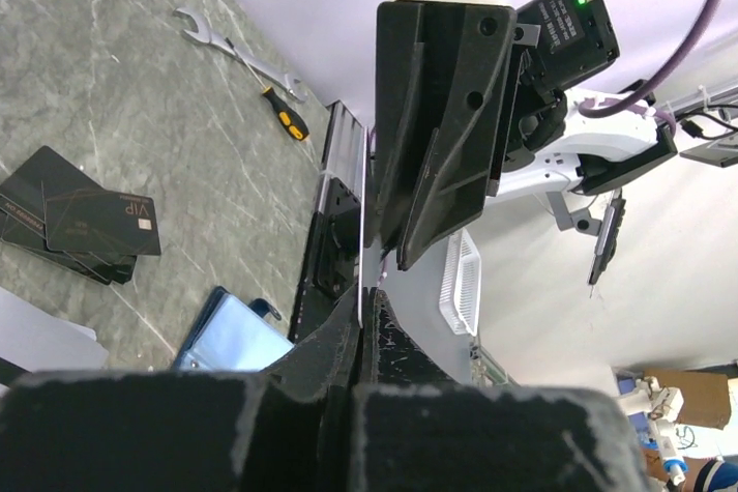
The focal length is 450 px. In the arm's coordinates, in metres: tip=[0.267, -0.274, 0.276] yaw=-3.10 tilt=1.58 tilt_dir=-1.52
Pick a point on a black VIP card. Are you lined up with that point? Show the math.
Black VIP card: pixel (99, 222)
Spot straight below the gripper: (19, 433)
Error right in the image ~ -0.022 m (measured parallel to the ground, though from here the point appears right of the landing spot)
Error up in the image ~ 0.149 m
Image right, in the arm's axes = (cos(yaw), sin(yaw)) = (cos(-3.10), sin(-3.10)) = (-0.999, -0.042)
Image up, in the arm's axes = (-sin(yaw), cos(yaw)) = (0.042, -0.999)
Move = error right * image right + error up * image up = -0.022 * (-0.999, -0.042) + 0.149 * (0.042, -0.999) = (0.028, -0.148) m
Target = tip + move = (0.267, -0.274) + (0.028, -0.148) = (0.295, -0.422) m
Distance to move = sqrt(0.028**2 + (-0.148)**2) = 0.151 m
Lined up (within 0.02 m)? 0.151 >= 0.02, so no
